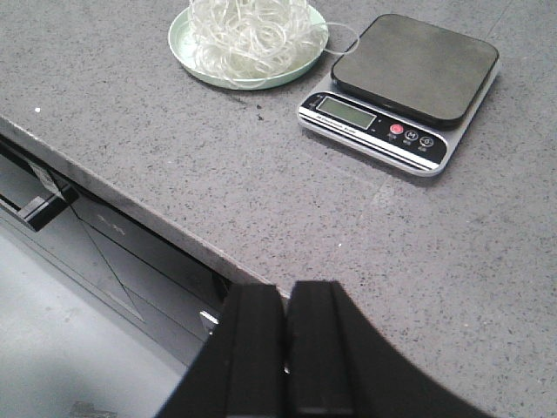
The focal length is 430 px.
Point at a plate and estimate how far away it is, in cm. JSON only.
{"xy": [180, 39], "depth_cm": 50.2}
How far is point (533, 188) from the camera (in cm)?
38.4
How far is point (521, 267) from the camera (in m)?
0.337
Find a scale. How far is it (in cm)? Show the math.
Location: (399, 99)
Opposite edges: (340, 59), (471, 119)
Size in the image = √((471 − 340)² + (119 − 59)²) = 144 px
Real size ≈ 14.0 cm
Distance from the camera = focal length × real size / size in the image = 430 × 14.0 / 144 = 41.8 cm
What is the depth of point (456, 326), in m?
0.308
